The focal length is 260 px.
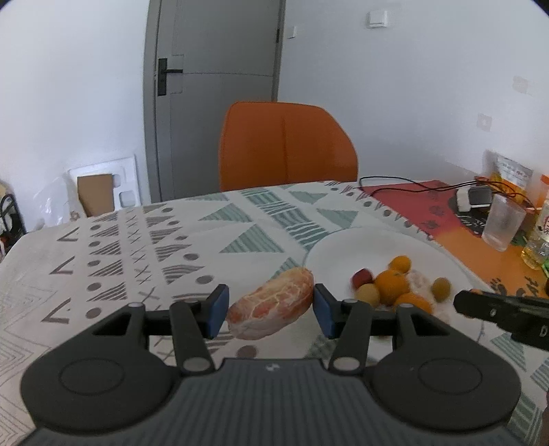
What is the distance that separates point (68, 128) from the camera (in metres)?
1.044

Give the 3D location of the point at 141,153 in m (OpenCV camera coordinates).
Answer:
(-0.800, -0.465, 1.363)

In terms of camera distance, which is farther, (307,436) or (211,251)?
(211,251)

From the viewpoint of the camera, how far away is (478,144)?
1.935 ft

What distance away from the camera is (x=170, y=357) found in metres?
0.181

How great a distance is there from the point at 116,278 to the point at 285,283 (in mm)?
216

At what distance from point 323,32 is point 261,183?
1.041 m

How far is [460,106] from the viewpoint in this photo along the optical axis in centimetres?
60.6

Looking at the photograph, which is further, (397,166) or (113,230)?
(397,166)

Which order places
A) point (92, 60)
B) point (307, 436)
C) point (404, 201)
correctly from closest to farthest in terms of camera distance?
1. point (307, 436)
2. point (404, 201)
3. point (92, 60)

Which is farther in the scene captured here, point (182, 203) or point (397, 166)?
point (397, 166)

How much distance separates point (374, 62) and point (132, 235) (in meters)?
1.109

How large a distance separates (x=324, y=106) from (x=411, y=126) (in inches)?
21.75

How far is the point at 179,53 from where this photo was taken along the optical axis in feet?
3.796

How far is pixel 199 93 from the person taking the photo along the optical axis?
4.417ft

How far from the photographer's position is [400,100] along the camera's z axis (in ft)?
2.692

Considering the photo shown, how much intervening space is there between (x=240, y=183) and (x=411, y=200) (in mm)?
431

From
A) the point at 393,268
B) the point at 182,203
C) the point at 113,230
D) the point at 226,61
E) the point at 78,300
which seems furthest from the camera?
the point at 226,61

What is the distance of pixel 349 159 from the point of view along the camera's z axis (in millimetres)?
787

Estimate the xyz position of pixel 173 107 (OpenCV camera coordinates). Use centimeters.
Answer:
(-59.1, -72.6, 131.6)

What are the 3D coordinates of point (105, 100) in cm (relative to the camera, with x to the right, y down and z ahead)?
(-96.1, -74.4, 109.4)

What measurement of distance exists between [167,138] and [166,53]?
53.5 cm

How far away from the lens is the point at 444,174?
74.1 cm
